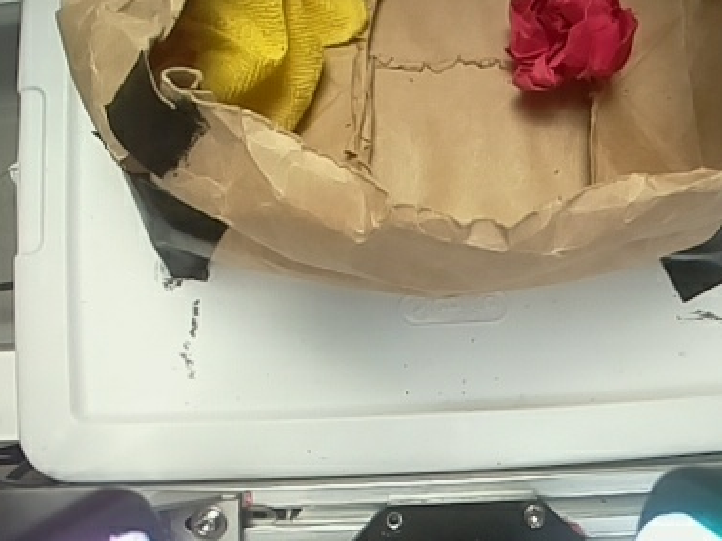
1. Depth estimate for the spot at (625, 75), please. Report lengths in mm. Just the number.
296
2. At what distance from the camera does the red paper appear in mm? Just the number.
260
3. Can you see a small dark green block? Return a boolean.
false
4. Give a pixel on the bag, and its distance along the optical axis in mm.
(433, 220), 165 mm
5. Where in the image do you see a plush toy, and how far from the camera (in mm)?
no plush toy in this image
